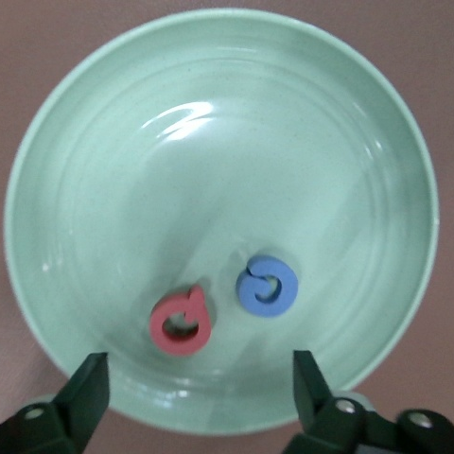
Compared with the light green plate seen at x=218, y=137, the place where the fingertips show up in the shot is lower.
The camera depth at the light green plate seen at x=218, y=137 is 18 centimeters.
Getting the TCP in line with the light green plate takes 1 centimeter to the right and 10 centimeters up.
